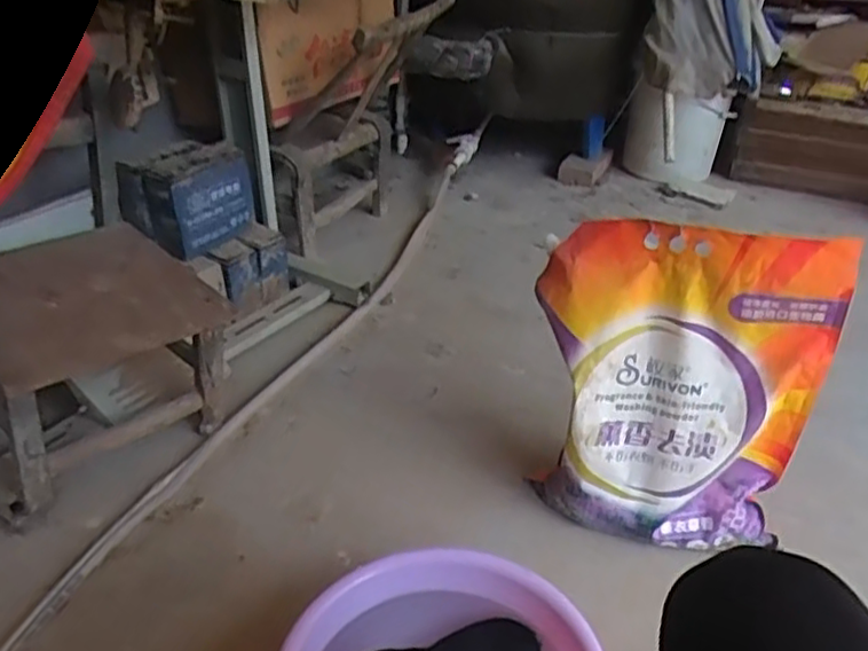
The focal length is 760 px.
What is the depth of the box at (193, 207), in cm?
148.4
